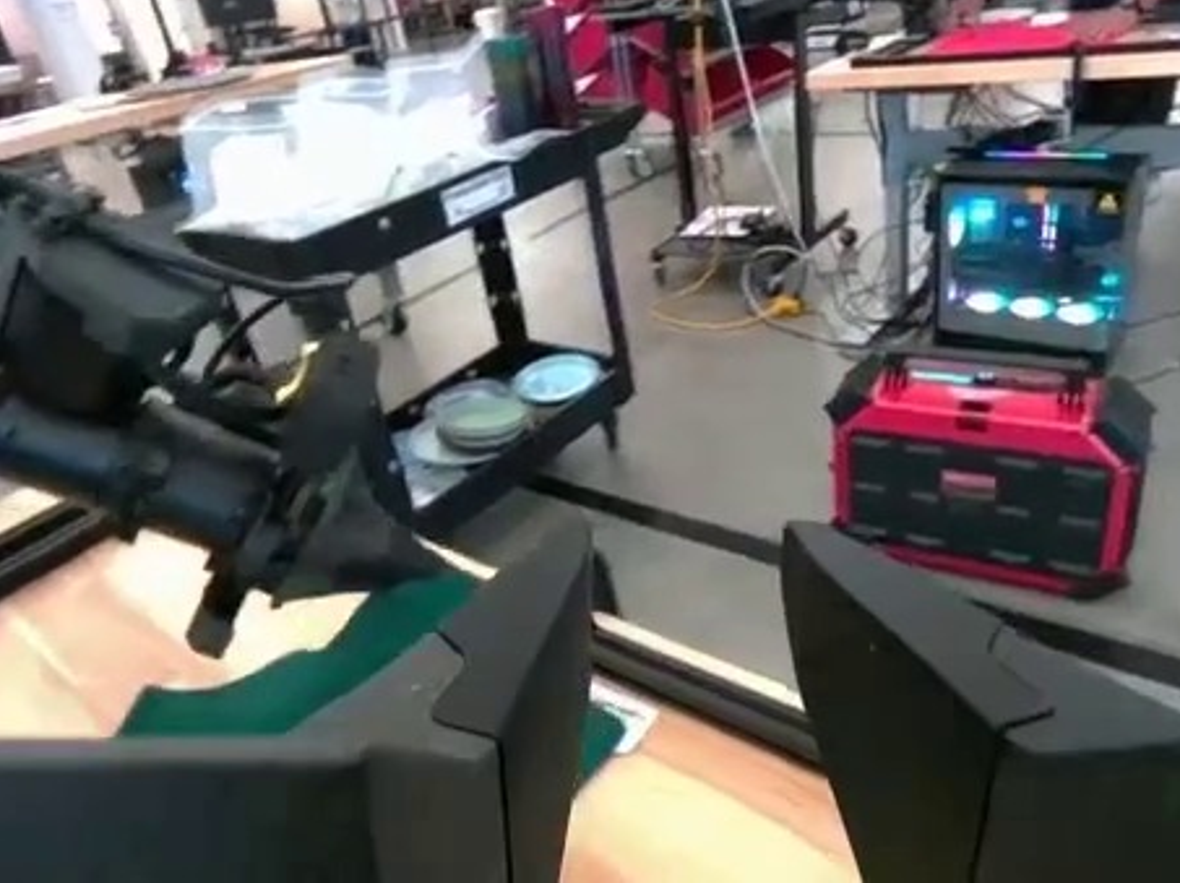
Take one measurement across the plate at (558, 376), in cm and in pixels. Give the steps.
True size ≈ 21.6 cm
Edges: (518, 392), (597, 366)
Apparent size = √((597 − 518)² + (392 − 366)²) = 83 px
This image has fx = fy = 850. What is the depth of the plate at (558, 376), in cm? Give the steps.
Depth = focal length × true size / apparent size = 850 × 21.6 / 83 = 221.2 cm
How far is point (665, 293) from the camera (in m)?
3.246
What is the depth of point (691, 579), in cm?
180.6
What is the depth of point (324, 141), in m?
1.594
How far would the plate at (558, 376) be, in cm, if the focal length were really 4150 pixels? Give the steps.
Depth = focal length × true size / apparent size = 4150 × 21.6 / 83 = 1080.0 cm
